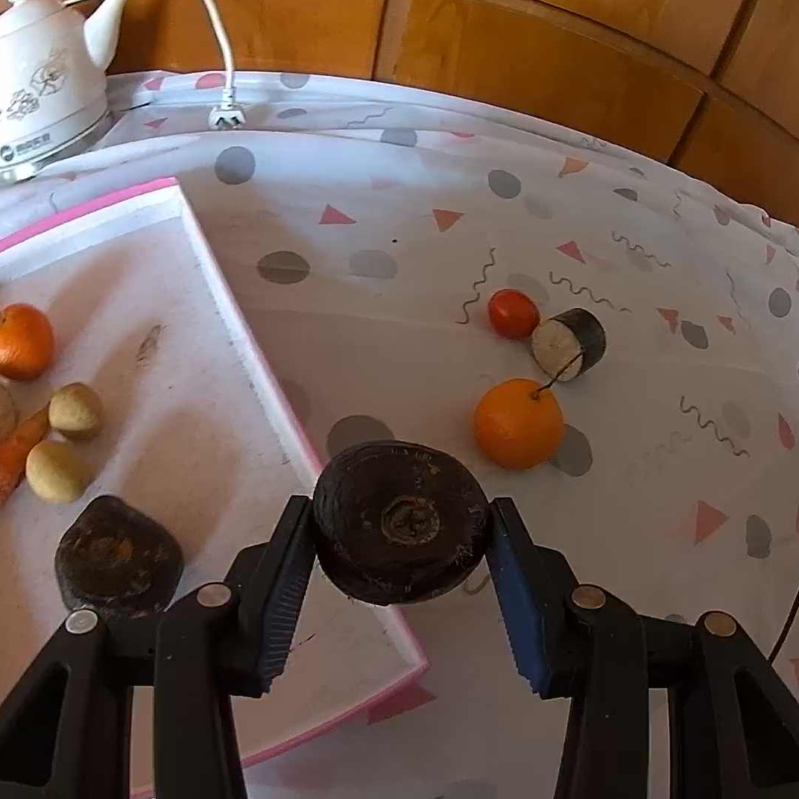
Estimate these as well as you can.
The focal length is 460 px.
Real-world size check: the dark round fruit near <400, 515> or the small red fruit near <512, 314>, which is smaller? the small red fruit
Would you say the dark round fruit near <400, 515> is farther from the viewer than the pink-edged tray near <201, 445>, or closer to the viewer? closer
Horizontally speaking, does the pink-edged tray near <201, 445> need to move left or right to be in the middle of the image? right
Going by the photo, to move the small red fruit near <512, 314> to where the pink-edged tray near <201, 445> is, would you go right or left? left
The dark round fruit near <400, 515> is where the pink-edged tray near <201, 445> has to end up. Which way does it move, left or right? right
Which way, closer to the camera or farther from it, must the dark round fruit near <400, 515> be carried to arrive at the small red fruit near <512, 314>? farther
